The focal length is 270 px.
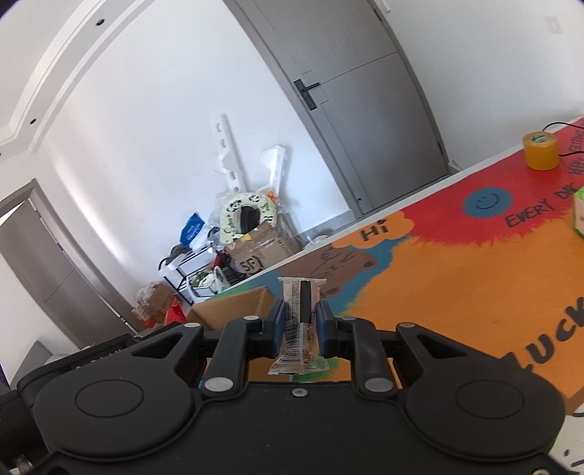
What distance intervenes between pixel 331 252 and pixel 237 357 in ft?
1.469

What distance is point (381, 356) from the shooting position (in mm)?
69

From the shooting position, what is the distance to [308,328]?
126mm

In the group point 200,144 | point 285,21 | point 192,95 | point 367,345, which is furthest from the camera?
point 200,144

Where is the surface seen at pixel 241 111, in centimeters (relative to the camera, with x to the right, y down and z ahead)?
(-39.0, -86.9, 165.4)

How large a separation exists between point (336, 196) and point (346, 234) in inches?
57.66

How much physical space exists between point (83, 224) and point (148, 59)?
1695 mm

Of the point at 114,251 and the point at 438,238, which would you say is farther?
the point at 114,251

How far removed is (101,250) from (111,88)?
156.8cm

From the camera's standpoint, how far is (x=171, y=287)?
94.96 inches

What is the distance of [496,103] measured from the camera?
83.2cm

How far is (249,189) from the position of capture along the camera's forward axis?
6.157ft

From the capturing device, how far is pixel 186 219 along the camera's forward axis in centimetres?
206.3

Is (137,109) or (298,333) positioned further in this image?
(137,109)

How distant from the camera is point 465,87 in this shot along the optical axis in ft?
3.283

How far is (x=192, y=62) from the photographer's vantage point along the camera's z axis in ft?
4.811

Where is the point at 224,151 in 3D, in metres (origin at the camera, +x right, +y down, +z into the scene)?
(-0.510, -0.603, 1.721)

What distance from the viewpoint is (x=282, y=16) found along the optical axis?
1.323 meters

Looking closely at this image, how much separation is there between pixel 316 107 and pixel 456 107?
35.11 inches

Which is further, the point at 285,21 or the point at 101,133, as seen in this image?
the point at 101,133

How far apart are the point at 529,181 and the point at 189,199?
2.070 meters

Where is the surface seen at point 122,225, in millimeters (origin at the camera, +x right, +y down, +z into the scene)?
(-1617, -142, 2099)

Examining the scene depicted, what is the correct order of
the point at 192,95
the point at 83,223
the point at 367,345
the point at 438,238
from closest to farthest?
the point at 367,345
the point at 438,238
the point at 192,95
the point at 83,223
